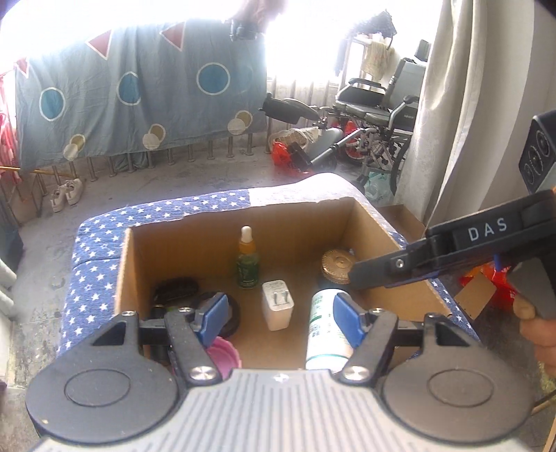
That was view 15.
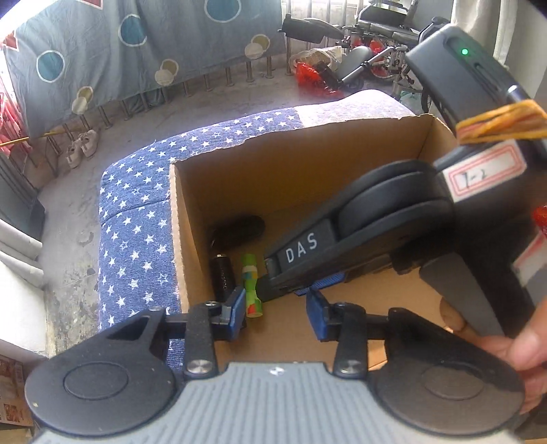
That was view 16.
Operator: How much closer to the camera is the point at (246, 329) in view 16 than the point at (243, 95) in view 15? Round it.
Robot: 4 ft
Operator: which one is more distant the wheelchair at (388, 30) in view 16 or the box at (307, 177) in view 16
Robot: the wheelchair
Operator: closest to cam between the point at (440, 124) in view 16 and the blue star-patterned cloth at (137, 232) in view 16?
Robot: the point at (440, 124) in view 16
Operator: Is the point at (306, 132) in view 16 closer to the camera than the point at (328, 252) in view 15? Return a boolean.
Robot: true
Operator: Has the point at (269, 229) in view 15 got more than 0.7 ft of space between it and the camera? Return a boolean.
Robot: true
